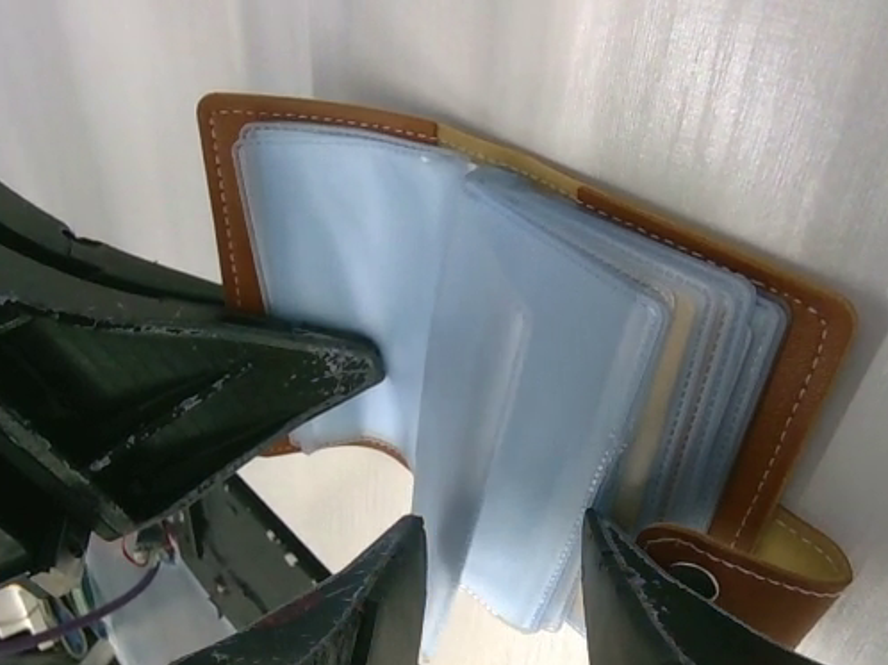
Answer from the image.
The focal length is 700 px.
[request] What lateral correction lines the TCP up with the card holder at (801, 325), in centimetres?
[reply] About 4.8 cm to the right.
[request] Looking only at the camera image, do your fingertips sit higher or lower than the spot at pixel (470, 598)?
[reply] The fingertips are higher in the camera image.
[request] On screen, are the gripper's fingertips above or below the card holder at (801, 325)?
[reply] The gripper's fingertips appear below the card holder at (801, 325) in the camera image.
